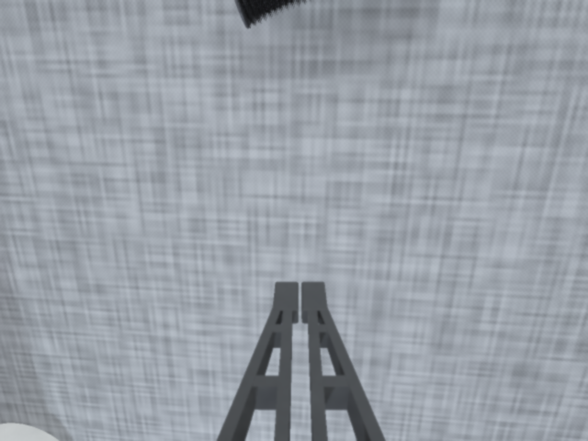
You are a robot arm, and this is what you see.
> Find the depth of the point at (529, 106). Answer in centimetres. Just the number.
15.0
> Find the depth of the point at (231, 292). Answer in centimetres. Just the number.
19.1
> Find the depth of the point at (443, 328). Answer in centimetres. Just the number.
18.5
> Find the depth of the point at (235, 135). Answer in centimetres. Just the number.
16.6
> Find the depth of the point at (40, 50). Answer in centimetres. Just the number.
16.2
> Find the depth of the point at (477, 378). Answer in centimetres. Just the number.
19.3
